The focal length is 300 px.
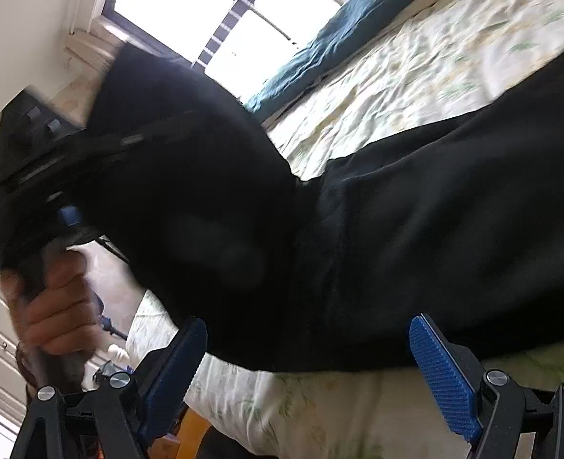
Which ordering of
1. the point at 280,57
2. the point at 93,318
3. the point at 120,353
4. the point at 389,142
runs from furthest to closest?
the point at 280,57 > the point at 120,353 > the point at 389,142 > the point at 93,318

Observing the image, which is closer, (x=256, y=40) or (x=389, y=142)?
(x=389, y=142)

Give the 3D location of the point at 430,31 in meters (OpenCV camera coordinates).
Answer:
(0.267, -0.376, 0.410)

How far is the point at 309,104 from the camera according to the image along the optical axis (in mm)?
742

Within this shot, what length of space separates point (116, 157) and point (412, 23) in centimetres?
68.4

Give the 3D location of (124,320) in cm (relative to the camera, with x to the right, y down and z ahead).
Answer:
(-121.9, 67.5, 194.6)

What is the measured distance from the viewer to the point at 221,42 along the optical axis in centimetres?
173.6

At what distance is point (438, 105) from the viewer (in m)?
0.26

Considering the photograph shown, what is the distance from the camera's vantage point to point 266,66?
73.74 inches

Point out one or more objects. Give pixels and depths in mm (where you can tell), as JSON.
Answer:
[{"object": "window", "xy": [210, 0]}, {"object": "fern-print bedspread", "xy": [474, 39], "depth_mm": 268}]

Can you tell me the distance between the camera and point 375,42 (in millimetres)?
624

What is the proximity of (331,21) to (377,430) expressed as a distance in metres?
1.01

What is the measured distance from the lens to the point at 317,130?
0.52 meters

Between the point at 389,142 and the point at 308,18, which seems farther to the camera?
the point at 308,18

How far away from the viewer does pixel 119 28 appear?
1762 mm

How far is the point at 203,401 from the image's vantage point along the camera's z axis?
0.32m

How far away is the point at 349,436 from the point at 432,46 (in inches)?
20.41

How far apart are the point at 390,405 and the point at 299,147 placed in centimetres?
47.5
